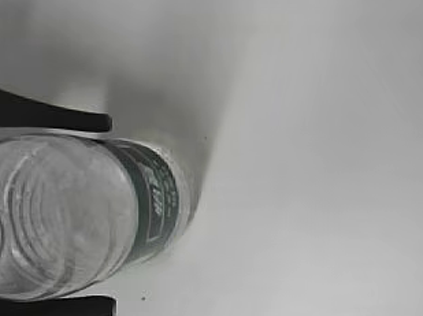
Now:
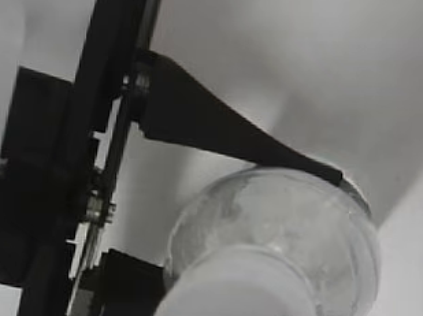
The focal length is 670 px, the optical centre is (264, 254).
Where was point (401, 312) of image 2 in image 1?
[245, 246]
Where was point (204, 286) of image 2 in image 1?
out of view
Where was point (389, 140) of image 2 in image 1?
[181, 107]
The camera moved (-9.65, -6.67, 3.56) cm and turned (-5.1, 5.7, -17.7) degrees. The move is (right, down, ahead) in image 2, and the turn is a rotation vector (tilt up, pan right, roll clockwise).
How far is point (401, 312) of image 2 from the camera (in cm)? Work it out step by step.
In image 1: (245, 246)
Lens distortion: small
Without the rotation = (245, 246) rotated by (5.1, -5.7, 17.7) degrees = (191, 171)
Parallax in x = 191 - 401 = -210 px
Pixels from centre = 191 - 264 = -73 px
Depth = (focal length · move right - pixels from centre · move ahead) / parallax = (670 · (-9.65) - (-73) · 3.56) / (-210) = (-6465.5 - (-259.88)) / (-210) = -6205.62 / (-210) = 29.6 cm
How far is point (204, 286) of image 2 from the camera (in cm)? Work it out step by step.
In image 1: out of view, so can't triangulate
Depth by eye ≈ 12.2 cm
